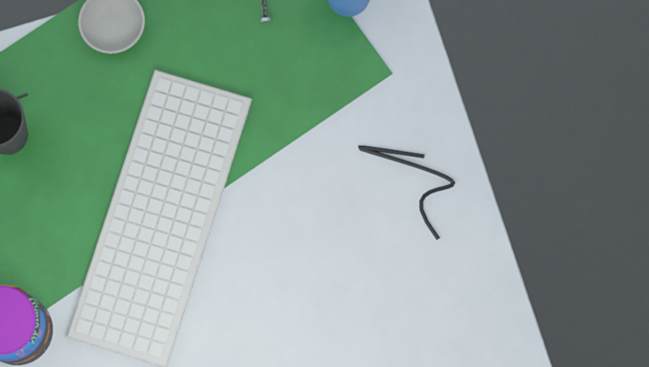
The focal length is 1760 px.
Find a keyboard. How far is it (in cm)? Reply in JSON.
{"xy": [159, 219], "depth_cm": 221.9}
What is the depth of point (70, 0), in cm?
317.0
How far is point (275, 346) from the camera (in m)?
2.208
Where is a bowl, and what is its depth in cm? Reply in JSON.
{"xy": [111, 24], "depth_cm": 227.5}
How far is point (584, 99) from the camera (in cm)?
314.3
